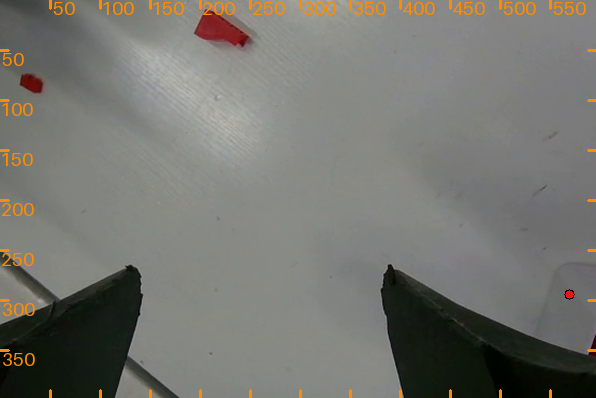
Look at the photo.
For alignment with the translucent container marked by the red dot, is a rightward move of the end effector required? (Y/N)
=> Y.
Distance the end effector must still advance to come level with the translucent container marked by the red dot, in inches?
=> 2.4 inches.
